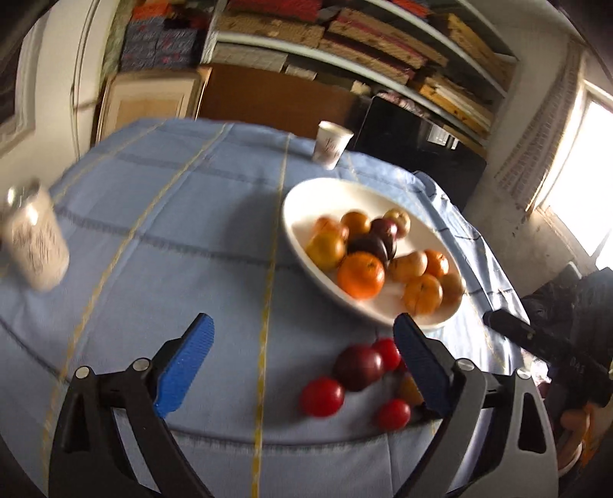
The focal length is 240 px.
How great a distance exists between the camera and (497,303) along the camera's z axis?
0.313m

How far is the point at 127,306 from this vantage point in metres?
0.151

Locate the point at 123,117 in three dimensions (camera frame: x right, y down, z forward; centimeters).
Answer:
(-97.4, -73.4, 83.9)

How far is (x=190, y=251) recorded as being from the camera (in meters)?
0.213

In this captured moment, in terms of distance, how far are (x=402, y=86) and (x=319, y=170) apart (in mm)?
1102

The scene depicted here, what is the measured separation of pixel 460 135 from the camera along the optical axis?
44.81 inches

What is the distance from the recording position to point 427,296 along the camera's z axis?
212mm

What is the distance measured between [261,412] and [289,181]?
0.331m

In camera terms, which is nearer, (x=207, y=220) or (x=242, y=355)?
(x=242, y=355)

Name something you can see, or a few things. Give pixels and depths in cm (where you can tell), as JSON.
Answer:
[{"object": "white can", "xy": [35, 245]}, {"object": "dark plum", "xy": [358, 367], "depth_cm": 14.8}, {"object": "paper cup", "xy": [331, 144], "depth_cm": 42.9}, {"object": "white plate", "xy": [307, 199], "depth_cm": 29.7}]

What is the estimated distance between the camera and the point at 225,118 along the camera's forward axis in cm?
105.0

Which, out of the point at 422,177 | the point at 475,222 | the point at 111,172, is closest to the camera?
the point at 111,172

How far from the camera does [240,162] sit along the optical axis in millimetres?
377

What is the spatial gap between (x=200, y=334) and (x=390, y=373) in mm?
169

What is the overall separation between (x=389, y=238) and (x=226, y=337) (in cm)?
20.1

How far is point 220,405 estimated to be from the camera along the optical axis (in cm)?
12.9

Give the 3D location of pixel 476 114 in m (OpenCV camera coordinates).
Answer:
(1.147, -0.914, 1.035)

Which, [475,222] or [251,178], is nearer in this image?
[251,178]
